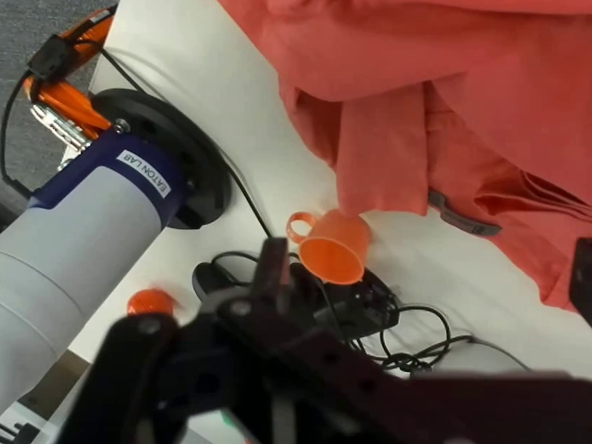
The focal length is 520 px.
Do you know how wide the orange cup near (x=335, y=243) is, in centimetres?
approximately 6.6 centimetres
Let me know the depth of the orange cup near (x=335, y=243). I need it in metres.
approximately 0.432 metres
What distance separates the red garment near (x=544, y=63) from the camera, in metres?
approximately 0.289 metres
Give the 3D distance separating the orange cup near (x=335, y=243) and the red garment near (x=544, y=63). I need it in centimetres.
approximately 21.5 centimetres
